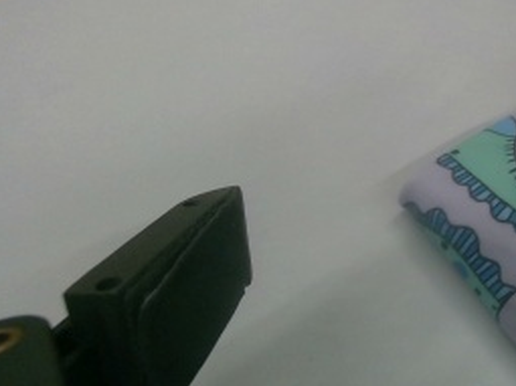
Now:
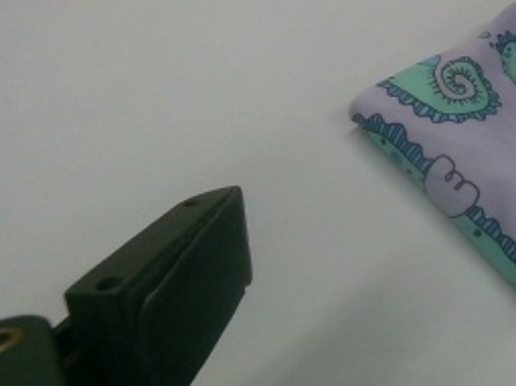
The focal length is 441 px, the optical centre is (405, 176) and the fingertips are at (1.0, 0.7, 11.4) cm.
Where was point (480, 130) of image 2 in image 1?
out of view
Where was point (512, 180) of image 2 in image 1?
out of view
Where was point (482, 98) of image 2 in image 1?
out of view
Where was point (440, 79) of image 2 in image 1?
out of view
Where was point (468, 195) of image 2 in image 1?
out of view
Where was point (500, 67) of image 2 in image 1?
out of view
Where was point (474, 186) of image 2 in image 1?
out of view
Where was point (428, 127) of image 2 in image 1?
[510, 239]
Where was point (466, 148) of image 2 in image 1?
out of view
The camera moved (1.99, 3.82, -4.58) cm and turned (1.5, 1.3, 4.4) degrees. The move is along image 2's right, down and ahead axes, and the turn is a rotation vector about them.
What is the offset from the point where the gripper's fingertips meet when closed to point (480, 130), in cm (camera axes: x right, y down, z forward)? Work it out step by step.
Same point in image 1: out of view, so can't triangulate
Depth ≈ 17.9 cm
Right of the camera = (x - centre x) * depth / focal length = (480 - 405) * 17.9 / 441 = 3.0 cm
Down from the camera = (y - centre y) * depth / focal length = (130 - 176) * 17.9 / 441 = -1.9 cm
Offset = (right, down, depth) - fingertips = (3.0, -1.9, 17.9) - (1.0, 0.7, 11.4) = (2.0, -2.6, 6.5) cm
Would the fingertips close on that exact spot? no
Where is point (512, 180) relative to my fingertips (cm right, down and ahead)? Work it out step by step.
Same point in image 1: out of view, so can't triangulate
Depth ≈ 16.5 cm
Right of the camera = (x - centre x) * depth / focal length = (512 - 405) * 16.5 / 441 = 4.0 cm
Down from the camera = (y - centre y) * depth / focal length = (180 - 176) * 16.5 / 441 = 0.1 cm
Offset = (right, down, depth) - fingertips = (4.0, 0.1, 16.5) - (1.0, 0.7, 11.4) = (3.0, -0.6, 5.1) cm
Would the fingertips close on that exact spot? no
